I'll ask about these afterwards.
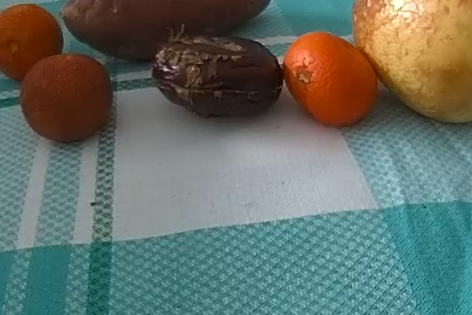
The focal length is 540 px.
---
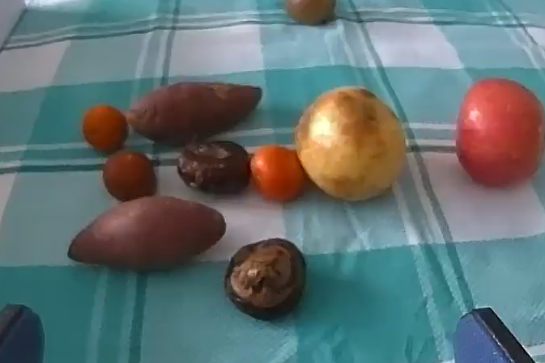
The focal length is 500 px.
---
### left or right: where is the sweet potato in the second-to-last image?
Left

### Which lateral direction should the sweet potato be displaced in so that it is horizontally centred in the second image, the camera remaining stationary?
Right

